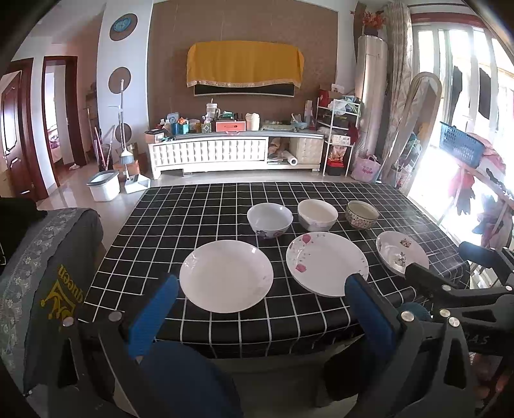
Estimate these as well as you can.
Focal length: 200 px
1. Would cropping away the left half of the photo leave the patterned bowl at (361, 215) in it?
(A) yes
(B) no
(A) yes
2. For a grab at the centre of this view, which way would the grab be too far relative to the patterned bowl at (361, 215), right or left?
(A) right
(B) left
(B) left
